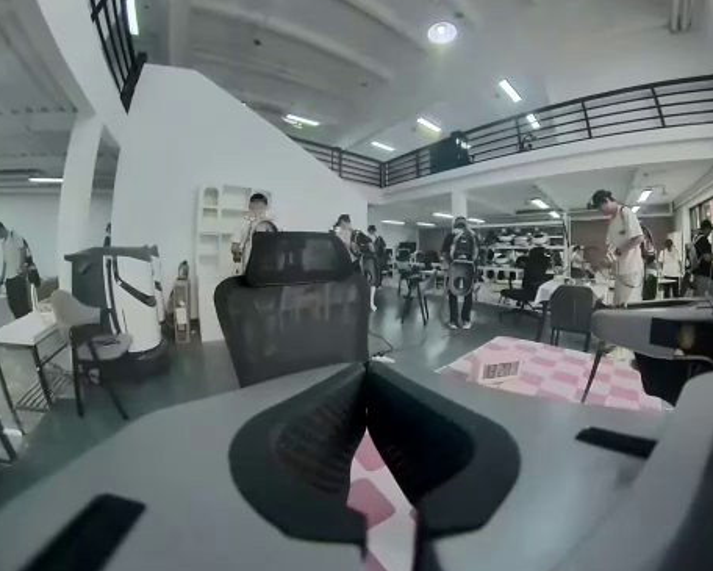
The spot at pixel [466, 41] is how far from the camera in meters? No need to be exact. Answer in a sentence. That's 3.8 m.
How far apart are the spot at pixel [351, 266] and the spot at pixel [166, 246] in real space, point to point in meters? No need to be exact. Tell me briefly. Estimated: 3.4 m.
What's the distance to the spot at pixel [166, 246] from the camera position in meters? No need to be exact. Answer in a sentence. The depth is 2.9 m.
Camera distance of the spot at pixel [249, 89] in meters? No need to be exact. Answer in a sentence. Its depth is about 6.1 m.
